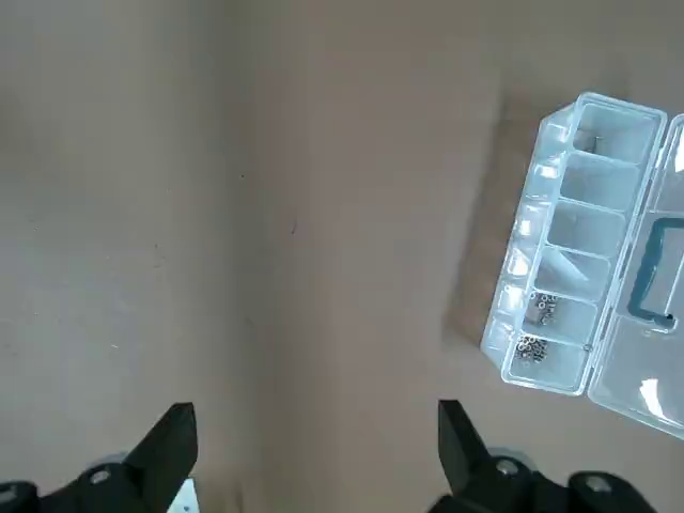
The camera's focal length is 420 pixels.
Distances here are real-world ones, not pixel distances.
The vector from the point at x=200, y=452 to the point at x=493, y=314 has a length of 18.8 inches.
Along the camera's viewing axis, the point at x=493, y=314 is 23.3 inches out.
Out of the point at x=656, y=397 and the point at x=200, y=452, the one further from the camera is the point at x=200, y=452.
